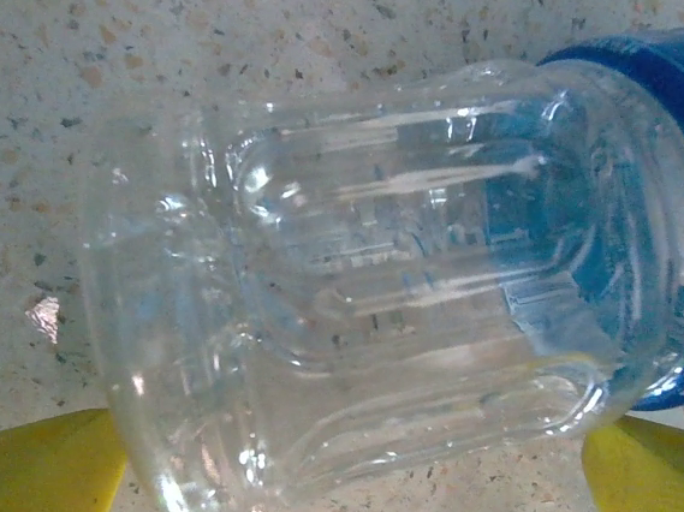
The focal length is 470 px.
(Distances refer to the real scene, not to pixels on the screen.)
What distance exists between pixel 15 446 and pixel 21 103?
0.07m

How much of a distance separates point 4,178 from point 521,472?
14.7cm

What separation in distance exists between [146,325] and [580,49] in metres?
0.11

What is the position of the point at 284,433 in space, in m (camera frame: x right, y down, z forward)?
(-0.013, 0.040, 0.106)

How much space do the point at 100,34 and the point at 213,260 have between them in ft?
0.17

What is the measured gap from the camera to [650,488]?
7.2 centimetres

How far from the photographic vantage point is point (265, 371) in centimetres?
10.3

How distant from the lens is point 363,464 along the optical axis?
0.372 feet

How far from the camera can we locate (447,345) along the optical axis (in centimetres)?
10.6

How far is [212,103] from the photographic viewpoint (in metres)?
0.10

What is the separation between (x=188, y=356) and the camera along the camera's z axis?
99 millimetres

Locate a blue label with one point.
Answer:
[680, 102]

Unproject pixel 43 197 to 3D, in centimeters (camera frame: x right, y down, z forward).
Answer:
(-6.2, -1.2, 9.7)

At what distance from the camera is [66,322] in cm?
10.2

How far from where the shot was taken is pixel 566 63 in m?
0.10
